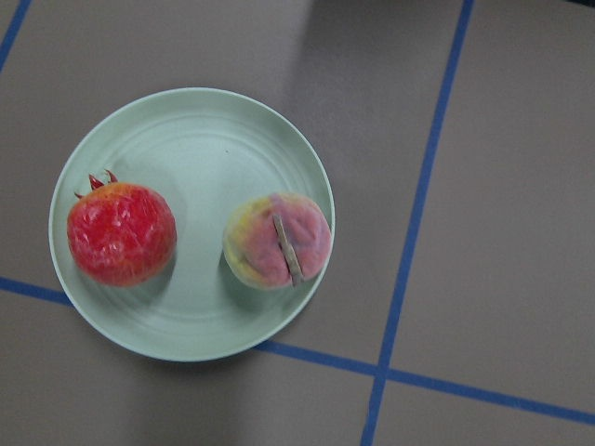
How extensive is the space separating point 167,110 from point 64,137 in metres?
0.10

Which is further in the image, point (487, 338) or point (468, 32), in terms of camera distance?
point (468, 32)

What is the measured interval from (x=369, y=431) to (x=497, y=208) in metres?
0.23

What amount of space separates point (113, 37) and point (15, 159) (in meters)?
0.14

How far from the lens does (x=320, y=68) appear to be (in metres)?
0.41

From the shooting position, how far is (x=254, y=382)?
36.3cm

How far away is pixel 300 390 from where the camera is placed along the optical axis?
1.195ft

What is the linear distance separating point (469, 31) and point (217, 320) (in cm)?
36.6

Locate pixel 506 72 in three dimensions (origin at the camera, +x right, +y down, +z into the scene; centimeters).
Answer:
(20.5, -14.6, 42.0)

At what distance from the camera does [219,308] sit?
1.186ft

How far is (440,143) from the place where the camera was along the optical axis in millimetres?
405

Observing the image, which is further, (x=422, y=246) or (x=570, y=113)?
(x=570, y=113)

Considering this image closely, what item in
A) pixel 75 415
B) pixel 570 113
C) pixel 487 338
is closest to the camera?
pixel 75 415

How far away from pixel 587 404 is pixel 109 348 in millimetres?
420

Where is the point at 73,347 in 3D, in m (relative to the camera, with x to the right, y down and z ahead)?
(-0.186, 0.105, 0.356)

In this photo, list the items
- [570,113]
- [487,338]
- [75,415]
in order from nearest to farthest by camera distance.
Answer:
[75,415], [487,338], [570,113]

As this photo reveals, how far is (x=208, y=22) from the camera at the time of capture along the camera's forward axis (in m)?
0.41

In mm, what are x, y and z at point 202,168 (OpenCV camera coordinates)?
(-84, -46, 377)

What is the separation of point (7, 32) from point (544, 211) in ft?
1.72

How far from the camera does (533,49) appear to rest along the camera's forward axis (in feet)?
1.40

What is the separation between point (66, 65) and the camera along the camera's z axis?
0.39 metres

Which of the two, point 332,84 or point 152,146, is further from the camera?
point 332,84

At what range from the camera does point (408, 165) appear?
39.9 centimetres
